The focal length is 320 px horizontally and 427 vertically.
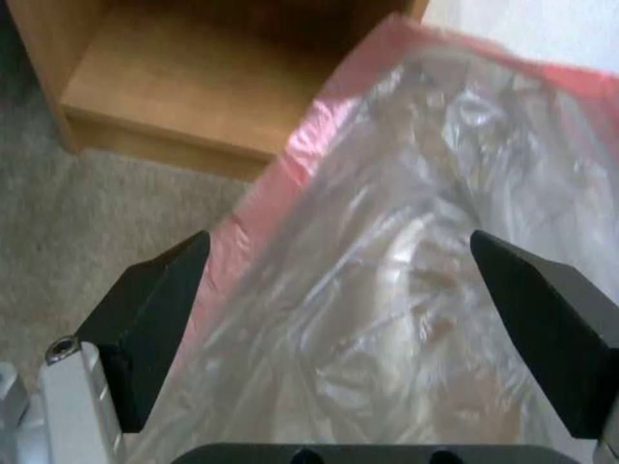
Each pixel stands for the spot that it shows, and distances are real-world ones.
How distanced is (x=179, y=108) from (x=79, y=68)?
5.11 inches

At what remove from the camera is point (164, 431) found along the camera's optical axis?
330mm

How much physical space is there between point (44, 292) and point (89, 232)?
69 mm

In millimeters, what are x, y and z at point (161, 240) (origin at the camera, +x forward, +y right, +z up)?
(416, -196, -7)

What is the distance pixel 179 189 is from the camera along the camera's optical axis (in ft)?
1.476

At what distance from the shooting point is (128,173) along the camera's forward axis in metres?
0.441

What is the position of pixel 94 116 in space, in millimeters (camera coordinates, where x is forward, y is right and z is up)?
(393, -269, 110)

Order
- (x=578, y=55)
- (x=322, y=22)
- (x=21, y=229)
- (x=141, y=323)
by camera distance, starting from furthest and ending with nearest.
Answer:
1. (x=578, y=55)
2. (x=322, y=22)
3. (x=21, y=229)
4. (x=141, y=323)

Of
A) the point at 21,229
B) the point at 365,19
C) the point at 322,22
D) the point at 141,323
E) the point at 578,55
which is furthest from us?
the point at 578,55

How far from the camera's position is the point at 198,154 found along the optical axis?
1.457ft

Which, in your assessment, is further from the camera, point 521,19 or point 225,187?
point 521,19

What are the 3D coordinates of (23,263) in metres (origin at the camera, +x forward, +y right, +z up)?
(0.365, -0.332, -0.027)

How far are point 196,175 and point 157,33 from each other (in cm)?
16.9

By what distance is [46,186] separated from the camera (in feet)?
1.334

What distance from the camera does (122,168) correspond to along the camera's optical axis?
44.1 centimetres

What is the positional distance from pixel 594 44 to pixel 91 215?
96.4cm

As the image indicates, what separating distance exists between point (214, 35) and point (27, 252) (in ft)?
1.097

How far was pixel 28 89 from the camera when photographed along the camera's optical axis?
45.2 centimetres

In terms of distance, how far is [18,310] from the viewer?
346mm

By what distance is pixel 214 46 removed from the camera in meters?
0.485

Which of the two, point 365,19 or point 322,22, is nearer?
point 365,19

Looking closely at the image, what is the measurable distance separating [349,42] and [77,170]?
17.29 inches

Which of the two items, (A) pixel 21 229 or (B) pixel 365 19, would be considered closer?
(A) pixel 21 229
